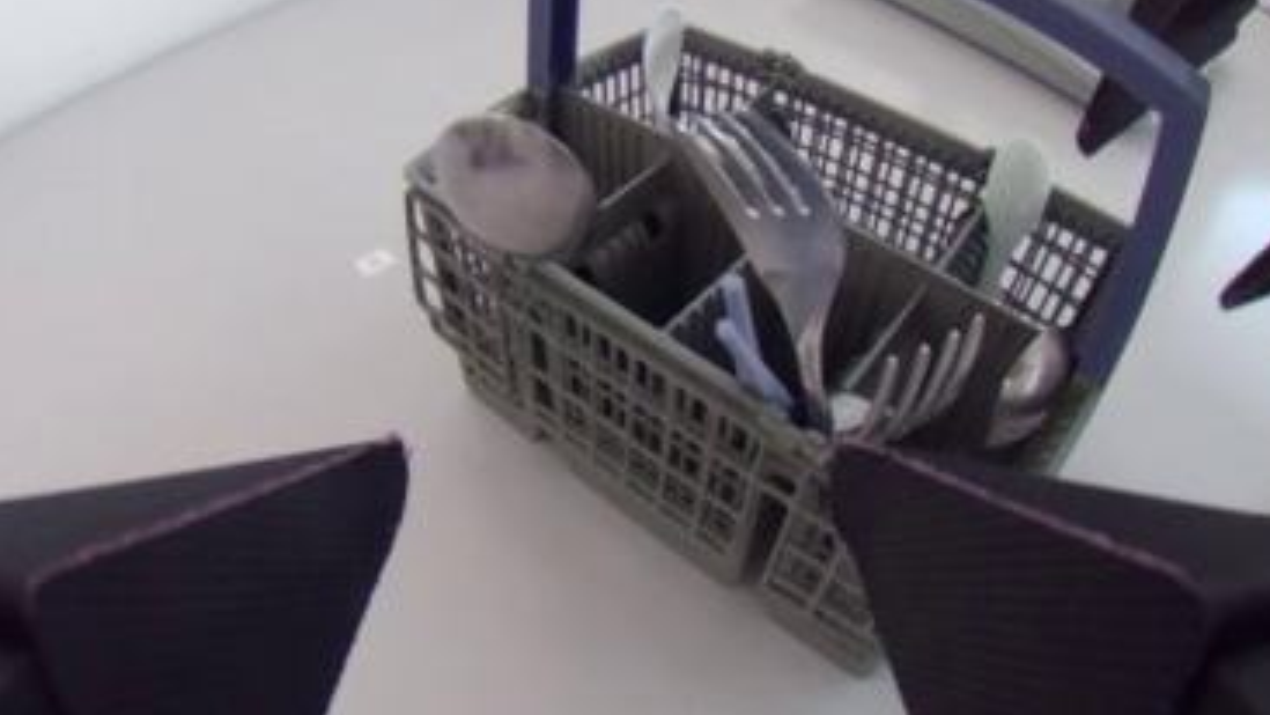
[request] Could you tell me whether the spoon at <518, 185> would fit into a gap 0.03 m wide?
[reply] No.
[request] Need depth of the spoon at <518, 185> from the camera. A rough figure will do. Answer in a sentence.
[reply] The camera is separated from the spoon at <518, 185> by 0.23 m.
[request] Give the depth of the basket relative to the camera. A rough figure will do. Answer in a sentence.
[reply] Measured from the camera, the basket is 0.24 m away.
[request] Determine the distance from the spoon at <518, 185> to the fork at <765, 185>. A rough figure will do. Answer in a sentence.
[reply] From the spoon at <518, 185> to the fork at <765, 185> it is 0.07 m.
